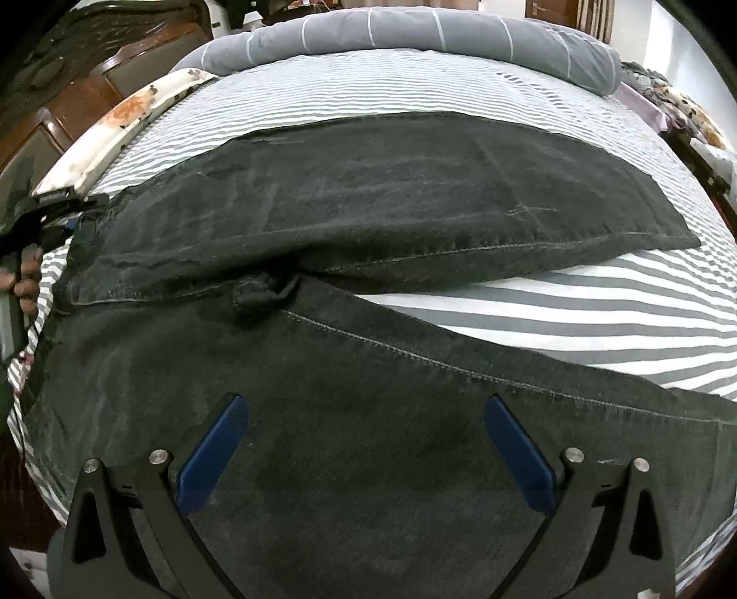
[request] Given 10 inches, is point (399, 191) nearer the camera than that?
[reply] yes
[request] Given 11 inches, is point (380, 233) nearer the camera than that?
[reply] yes
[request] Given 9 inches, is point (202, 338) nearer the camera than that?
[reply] yes
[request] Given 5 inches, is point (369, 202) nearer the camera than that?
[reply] no
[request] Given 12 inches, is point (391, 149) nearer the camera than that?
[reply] yes
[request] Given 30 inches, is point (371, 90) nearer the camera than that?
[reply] yes
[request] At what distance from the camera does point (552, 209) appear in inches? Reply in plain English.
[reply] About 6.7 inches from the camera.
